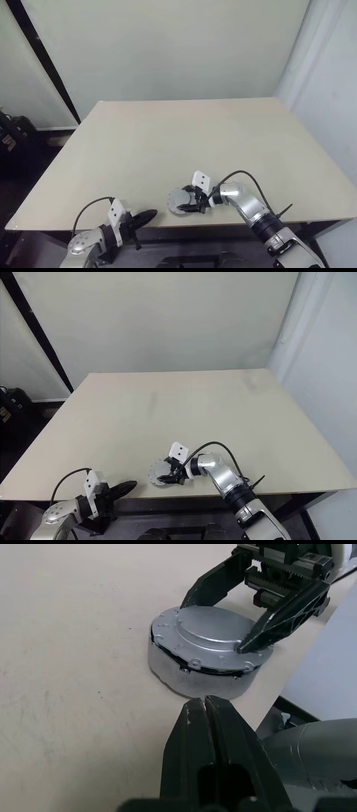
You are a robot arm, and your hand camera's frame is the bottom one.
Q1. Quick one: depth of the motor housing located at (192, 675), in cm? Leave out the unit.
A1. 13.9

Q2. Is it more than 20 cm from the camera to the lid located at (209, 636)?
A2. Nope.

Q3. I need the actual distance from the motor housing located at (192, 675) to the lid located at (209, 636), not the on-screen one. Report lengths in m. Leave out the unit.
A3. 0.029

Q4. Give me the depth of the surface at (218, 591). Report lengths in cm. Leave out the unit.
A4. 18.6

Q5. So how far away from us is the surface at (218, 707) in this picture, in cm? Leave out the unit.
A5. 7.8

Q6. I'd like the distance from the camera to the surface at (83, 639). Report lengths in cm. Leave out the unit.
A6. 18.1

